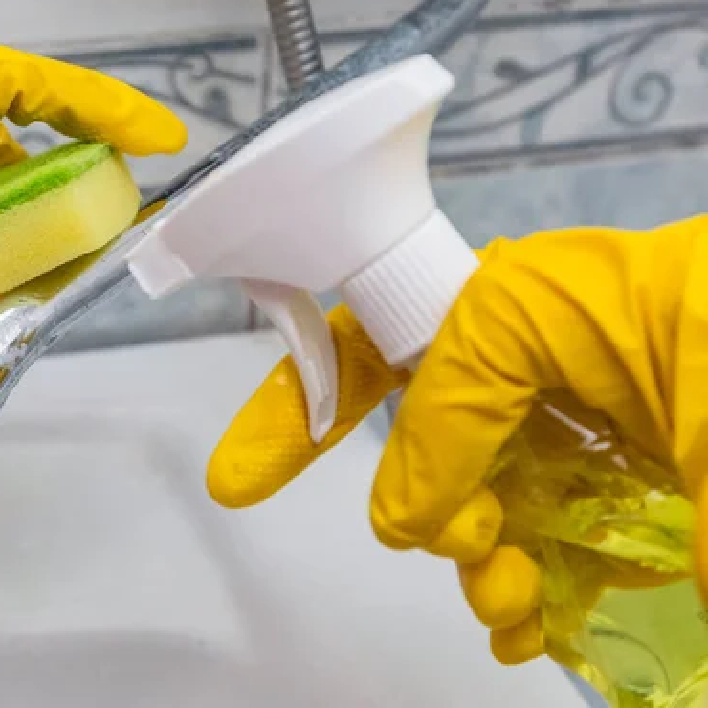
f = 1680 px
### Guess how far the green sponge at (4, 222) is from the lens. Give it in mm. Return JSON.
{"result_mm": 494}

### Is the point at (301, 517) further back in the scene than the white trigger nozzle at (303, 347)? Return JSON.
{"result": true}

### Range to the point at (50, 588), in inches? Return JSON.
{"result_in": 26.5}

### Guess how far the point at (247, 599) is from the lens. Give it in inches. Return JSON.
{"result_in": 25.7}

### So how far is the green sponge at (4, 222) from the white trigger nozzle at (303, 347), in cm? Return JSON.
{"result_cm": 9.5}

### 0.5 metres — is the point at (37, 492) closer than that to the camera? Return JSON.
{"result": false}

